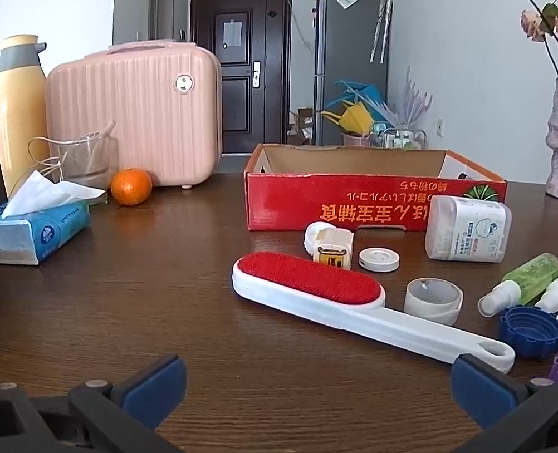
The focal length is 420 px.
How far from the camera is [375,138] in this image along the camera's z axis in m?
2.316

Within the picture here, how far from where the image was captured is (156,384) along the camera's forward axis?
0.370 ft

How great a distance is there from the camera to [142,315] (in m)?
0.322

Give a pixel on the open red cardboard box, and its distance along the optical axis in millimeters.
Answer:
(366, 207), 483 millimeters

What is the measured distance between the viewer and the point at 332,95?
3028 millimetres

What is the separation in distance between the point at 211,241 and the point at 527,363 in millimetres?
348

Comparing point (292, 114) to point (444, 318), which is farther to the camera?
point (292, 114)

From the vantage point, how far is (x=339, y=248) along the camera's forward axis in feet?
1.166

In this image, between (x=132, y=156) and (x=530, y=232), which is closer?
(x=530, y=232)

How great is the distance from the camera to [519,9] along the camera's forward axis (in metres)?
1.126

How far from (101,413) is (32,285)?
1.187ft

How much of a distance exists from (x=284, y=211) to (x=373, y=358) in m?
0.251

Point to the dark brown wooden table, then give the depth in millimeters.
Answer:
[111, 307], 336 millimeters

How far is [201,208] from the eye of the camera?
1.927 ft

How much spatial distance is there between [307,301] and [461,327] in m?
0.124

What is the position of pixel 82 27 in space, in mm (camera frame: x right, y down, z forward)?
(-1400, -1402, 2451)

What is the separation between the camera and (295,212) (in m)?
0.488

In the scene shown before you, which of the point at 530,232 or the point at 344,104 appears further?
the point at 344,104

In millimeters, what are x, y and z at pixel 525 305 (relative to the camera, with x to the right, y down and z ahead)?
(214, 67, 313)
